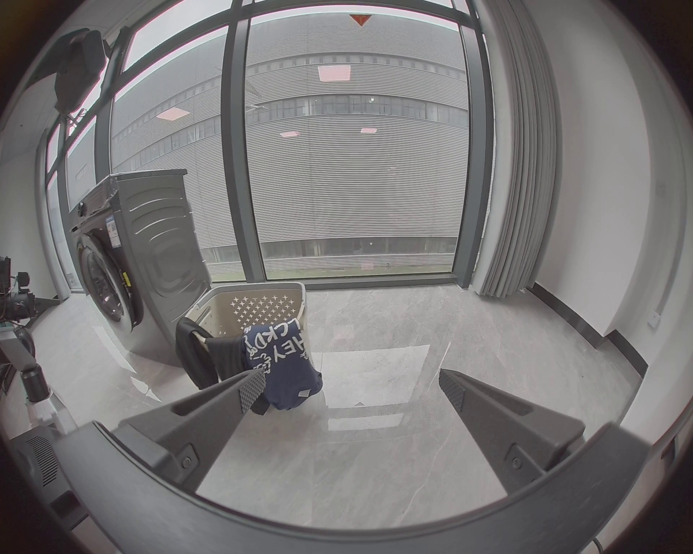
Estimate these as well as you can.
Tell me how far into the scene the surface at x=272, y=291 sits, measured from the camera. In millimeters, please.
Around 656 mm.
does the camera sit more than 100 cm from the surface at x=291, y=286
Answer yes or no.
no
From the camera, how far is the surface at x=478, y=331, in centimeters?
Close to 84.6 cm.
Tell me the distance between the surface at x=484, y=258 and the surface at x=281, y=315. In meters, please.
Best guess: 1.227 m.
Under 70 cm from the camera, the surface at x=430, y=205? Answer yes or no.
no
